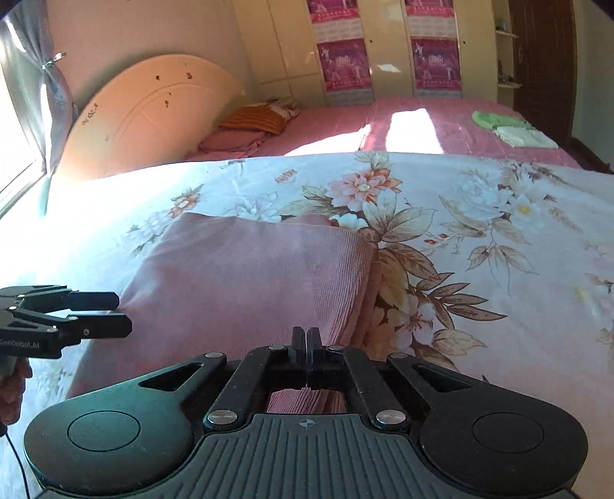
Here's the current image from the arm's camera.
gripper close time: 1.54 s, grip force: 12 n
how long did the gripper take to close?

it took 1.54 s to close.

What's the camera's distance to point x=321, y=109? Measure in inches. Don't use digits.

seventy-one inches

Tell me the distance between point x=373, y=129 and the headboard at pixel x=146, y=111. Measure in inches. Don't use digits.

forty-four inches

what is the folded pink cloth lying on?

a white floral sheet

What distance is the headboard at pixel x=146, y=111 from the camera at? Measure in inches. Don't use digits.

forty-three inches

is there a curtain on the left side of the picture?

yes, a greyish one

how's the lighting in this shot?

it's bright daylight from the left, with some washed-out sunny patches.

